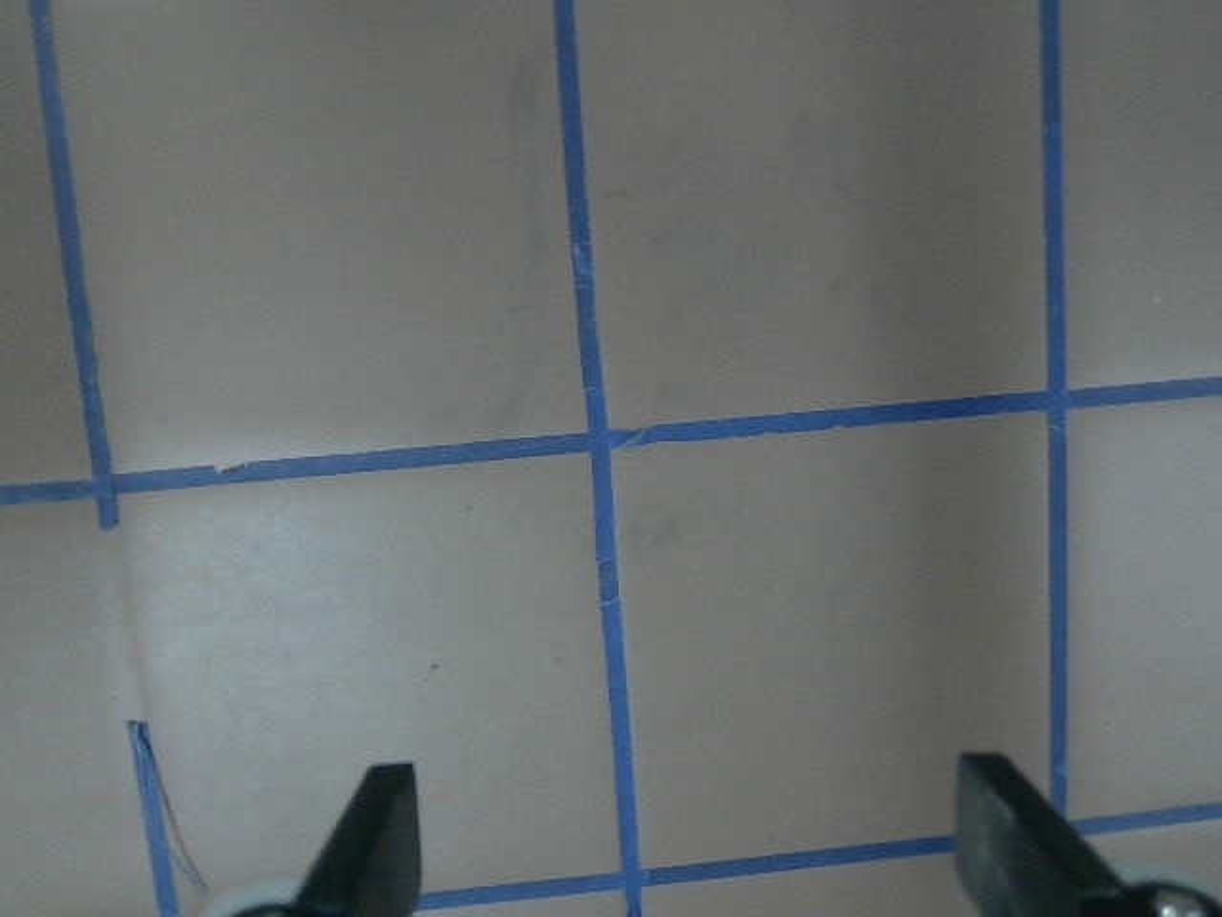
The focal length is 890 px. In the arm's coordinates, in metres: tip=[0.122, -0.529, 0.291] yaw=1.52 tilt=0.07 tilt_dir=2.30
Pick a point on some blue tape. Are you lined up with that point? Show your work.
Blue tape: pixel (100, 447)
Where the gripper would land: (612, 535)
Gap right in the picture ≈ -0.253 m
Gap up in the picture ≈ 0.051 m
Picture right, in the arm's axes = (cos(yaw), sin(yaw)) = (cos(1.52), sin(1.52)) = (0.051, 0.999)
Picture up, in the arm's axes = (-sin(yaw), cos(yaw)) = (-0.999, 0.051)
Move = gap right × picture right + gap up × picture up = -0.253 × (0.051, 0.999) + 0.051 × (-0.999, 0.051) = (-0.064, -0.250) m
Target = tip + move = (0.122, -0.529) + (-0.064, -0.250) = (0.058, -0.779) m
Length of the move = √((-0.064)² + (-0.250)²) = 0.258 m
Lined up (within 0.02 m)? 0.258 ≥ 0.02, so no
